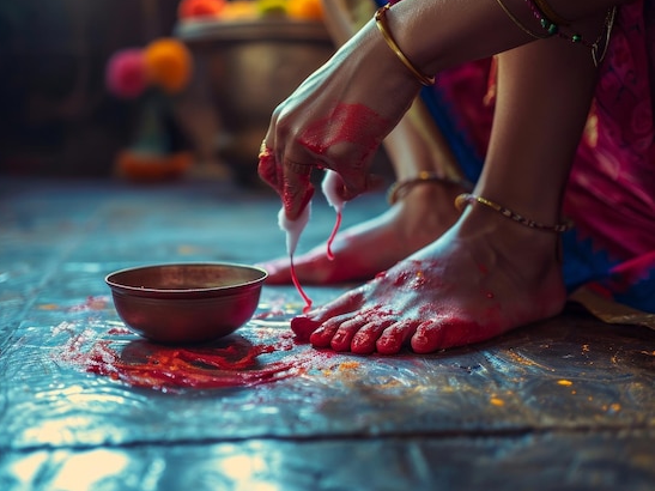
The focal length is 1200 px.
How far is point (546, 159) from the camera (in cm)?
92.3
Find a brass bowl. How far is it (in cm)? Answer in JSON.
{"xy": [186, 299], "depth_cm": 82.8}
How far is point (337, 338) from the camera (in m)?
0.85
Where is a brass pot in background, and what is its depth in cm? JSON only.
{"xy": [249, 79], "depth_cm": 207.5}
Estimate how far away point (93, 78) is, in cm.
255.3
